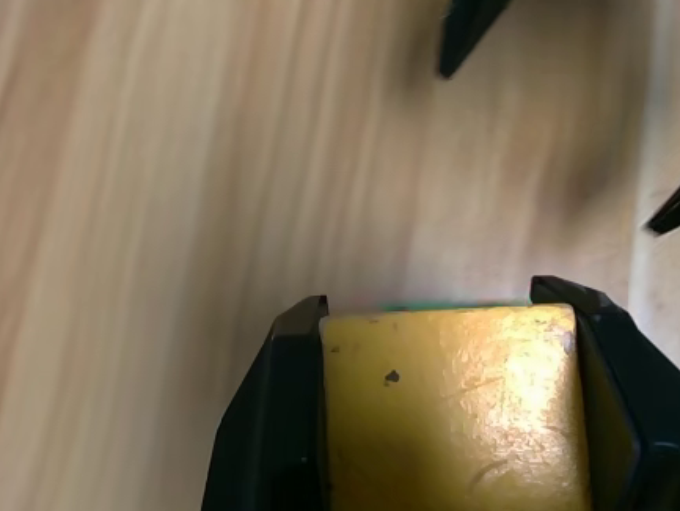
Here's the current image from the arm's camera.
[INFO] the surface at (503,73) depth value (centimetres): 24.6
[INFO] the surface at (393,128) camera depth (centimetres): 24.4
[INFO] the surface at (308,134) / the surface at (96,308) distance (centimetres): 10.4
